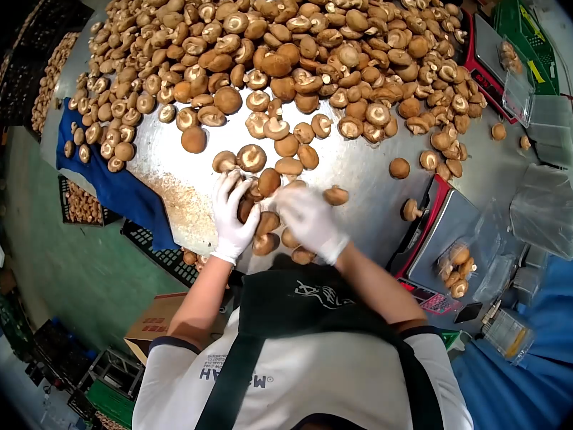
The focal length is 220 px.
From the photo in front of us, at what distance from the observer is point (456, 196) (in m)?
0.363

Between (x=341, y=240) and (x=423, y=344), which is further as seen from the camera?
(x=341, y=240)

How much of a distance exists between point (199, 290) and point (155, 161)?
0.304 meters

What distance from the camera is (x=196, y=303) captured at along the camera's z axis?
1.161 ft

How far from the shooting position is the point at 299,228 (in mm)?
351

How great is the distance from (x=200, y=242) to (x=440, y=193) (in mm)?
553

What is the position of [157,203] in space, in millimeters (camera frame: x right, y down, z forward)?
(-303, -26, 453)

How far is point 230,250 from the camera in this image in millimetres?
393

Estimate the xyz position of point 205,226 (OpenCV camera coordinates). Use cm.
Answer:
(-18.3, 2.7, 47.3)

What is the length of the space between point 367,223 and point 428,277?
0.639ft

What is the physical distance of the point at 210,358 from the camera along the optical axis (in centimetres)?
19.8

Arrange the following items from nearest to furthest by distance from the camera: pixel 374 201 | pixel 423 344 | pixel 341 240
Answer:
pixel 423 344
pixel 341 240
pixel 374 201

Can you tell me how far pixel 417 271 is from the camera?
39.9 centimetres

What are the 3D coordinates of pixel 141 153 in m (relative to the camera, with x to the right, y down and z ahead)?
(-0.342, -0.143, 0.423)

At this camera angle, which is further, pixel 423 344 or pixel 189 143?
pixel 189 143

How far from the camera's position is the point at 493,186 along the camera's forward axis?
17.15 inches

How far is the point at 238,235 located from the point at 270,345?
8.31 inches

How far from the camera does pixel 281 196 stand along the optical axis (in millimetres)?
369

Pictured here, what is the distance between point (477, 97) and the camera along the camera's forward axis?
35.2 centimetres

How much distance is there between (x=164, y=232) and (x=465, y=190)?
791mm

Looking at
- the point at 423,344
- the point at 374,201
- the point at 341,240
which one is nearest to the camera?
the point at 423,344

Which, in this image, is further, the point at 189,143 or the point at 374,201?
the point at 374,201

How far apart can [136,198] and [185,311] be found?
0.299 m
